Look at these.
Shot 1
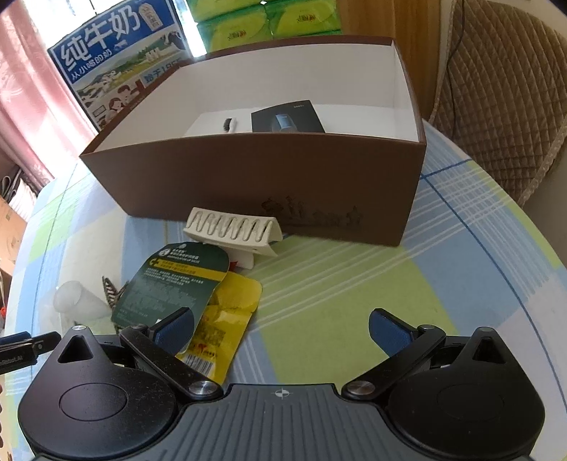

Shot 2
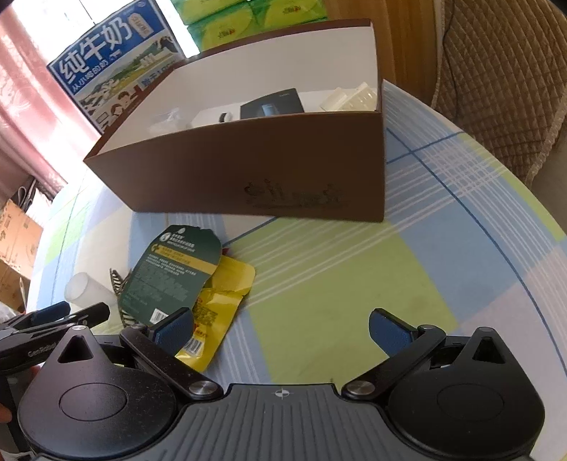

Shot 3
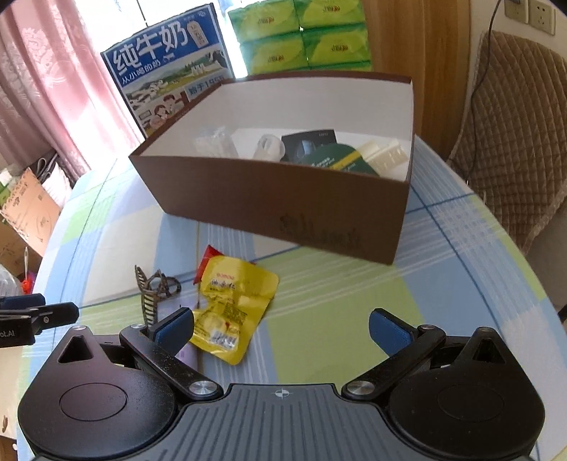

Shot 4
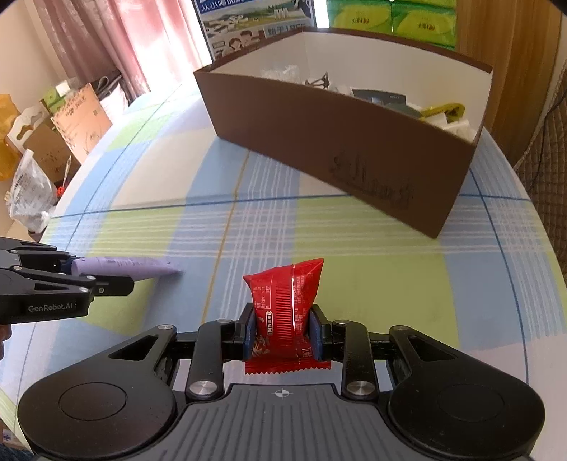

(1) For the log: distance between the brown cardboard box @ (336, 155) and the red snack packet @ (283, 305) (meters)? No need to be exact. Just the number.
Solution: 0.18
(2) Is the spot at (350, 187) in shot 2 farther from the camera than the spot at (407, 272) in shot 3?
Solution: No.
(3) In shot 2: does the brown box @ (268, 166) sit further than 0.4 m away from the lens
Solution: No.
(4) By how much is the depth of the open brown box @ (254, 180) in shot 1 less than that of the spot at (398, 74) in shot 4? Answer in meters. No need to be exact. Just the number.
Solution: 0.15
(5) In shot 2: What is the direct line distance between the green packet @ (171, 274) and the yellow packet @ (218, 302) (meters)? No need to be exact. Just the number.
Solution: 0.05
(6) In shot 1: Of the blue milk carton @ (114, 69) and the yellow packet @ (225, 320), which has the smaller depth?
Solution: yellow packet
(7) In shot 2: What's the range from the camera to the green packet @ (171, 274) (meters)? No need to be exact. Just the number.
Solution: 0.23
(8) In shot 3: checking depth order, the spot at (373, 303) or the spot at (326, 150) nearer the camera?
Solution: spot at (373, 303)
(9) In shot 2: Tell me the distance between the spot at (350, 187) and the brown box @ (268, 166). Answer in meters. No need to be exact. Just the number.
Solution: 0.07
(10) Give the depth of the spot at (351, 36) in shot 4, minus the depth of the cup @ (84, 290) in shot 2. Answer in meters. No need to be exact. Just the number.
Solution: 0.13
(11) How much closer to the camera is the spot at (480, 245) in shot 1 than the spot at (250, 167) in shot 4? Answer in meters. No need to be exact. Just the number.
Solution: 0.13
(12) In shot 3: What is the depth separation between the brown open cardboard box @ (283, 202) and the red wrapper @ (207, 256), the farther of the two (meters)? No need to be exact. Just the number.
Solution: 0.04
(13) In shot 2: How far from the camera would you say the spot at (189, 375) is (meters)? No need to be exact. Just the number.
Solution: 0.06
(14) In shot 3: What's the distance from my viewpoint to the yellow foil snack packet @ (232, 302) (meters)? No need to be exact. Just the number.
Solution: 0.26
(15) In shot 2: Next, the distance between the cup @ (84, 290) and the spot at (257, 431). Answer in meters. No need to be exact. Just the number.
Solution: 0.28
